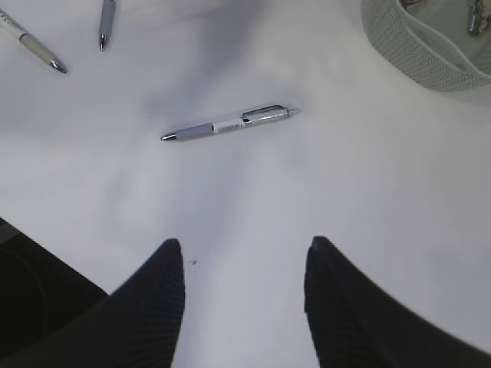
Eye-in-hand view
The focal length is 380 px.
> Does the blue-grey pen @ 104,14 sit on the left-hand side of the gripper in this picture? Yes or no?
Yes
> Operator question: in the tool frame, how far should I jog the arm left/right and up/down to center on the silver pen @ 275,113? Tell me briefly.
Move the gripper 39 millimetres right and 38 millimetres down.
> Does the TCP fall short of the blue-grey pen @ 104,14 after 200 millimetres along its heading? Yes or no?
Yes
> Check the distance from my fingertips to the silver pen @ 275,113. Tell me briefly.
The silver pen @ 275,113 lies roughly 295 millimetres from the fingertips.
